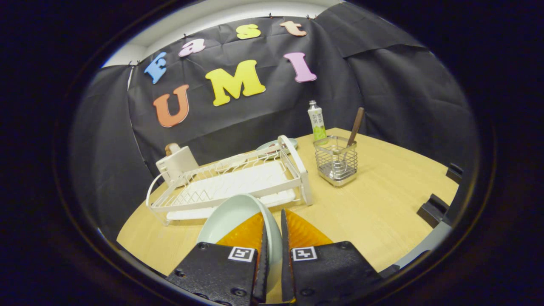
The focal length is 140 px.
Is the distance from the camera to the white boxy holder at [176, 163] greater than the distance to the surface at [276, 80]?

No

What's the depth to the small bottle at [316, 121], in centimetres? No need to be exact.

53 cm

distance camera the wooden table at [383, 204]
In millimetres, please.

195 mm

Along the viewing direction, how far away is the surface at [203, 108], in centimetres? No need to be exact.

74 cm

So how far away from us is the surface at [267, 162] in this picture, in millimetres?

533 mm

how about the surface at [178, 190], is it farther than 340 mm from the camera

Yes

